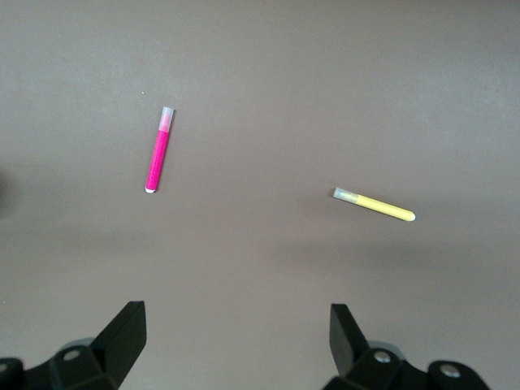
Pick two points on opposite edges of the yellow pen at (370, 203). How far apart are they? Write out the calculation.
Actual size: about 13.7 cm
Edges: (333, 191), (414, 218)
Size in pixels = sqrt((414 - 333)^2 + (218 - 191)^2) = 85 px
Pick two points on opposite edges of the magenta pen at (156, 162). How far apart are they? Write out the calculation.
Actual size: about 13.3 cm
Edges: (149, 193), (169, 108)
Size in pixels = sqrt((169 - 149)^2 + (193 - 108)^2) = 87 px
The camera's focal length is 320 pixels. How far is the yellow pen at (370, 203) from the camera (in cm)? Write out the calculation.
Depth = focal length * actual size / size in pixels = 320 * 13.7 / 85 = 51.6 cm
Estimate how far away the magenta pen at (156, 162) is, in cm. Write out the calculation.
Depth = focal length * actual size / size in pixels = 320 * 13.3 / 87 = 48.9 cm
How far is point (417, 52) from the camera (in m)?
0.453
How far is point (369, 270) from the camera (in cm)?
52.1
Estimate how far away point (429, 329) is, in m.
0.542
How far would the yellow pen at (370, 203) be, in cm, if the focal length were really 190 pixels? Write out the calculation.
Depth = focal length * actual size / size in pixels = 190 * 13.7 / 85 = 30.6 cm
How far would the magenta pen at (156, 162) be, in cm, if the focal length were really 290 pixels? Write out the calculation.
Depth = focal length * actual size / size in pixels = 290 * 13.3 / 87 = 44.3 cm
